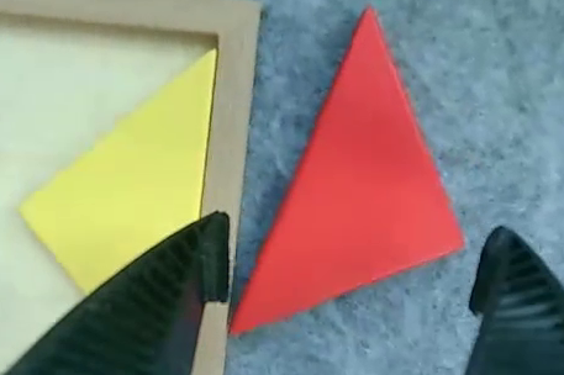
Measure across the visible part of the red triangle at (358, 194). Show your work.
Real span ≈ 4.7 cm
Opposite edges: (297, 169), (462, 238)
Span in pixels = √((462 − 297)² + (238 − 169)²) = 179 px
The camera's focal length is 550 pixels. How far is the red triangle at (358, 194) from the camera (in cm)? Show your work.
Depth = focal length × real span / span in pixels = 550 × 4.7 / 179 = 14.4 cm
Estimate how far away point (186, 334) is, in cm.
9.7
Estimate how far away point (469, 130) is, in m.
0.15
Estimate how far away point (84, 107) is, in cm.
15.5
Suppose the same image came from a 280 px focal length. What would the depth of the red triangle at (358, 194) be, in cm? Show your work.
Depth = focal length × real span / span in pixels = 280 × 4.7 / 179 = 7.4 cm
